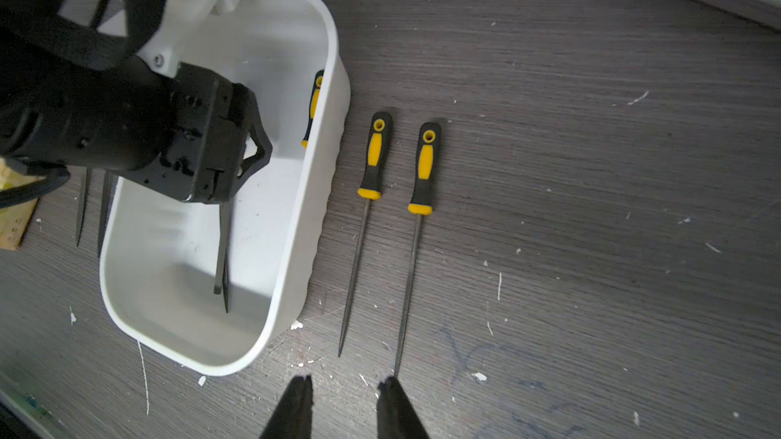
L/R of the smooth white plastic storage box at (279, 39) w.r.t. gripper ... left
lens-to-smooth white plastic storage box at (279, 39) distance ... 24.8 centimetres
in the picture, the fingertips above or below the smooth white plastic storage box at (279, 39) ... below
